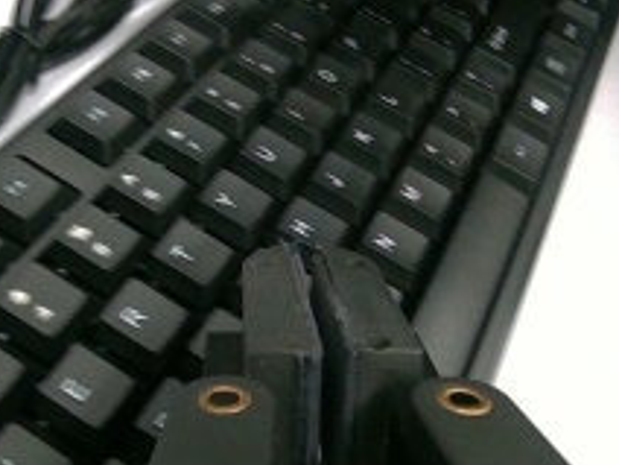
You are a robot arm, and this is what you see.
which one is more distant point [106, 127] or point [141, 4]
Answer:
point [141, 4]
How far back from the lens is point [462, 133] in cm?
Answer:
18.9 centimeters
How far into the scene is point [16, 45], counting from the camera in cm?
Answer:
17.7 centimeters
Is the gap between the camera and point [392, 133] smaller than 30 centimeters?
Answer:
yes
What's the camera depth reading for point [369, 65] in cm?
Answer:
19.6 centimeters
